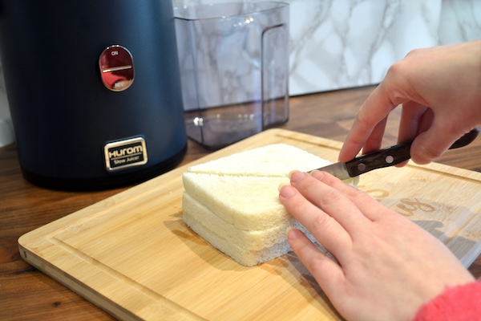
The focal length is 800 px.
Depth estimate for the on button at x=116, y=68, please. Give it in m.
0.700 meters
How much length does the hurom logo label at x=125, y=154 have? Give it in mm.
39 millimeters
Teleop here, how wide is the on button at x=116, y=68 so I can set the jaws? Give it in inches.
1.2 inches
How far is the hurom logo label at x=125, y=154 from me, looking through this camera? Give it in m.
0.733 meters
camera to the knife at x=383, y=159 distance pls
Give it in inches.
26.6 inches
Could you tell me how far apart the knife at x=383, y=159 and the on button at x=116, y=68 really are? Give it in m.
0.245 meters
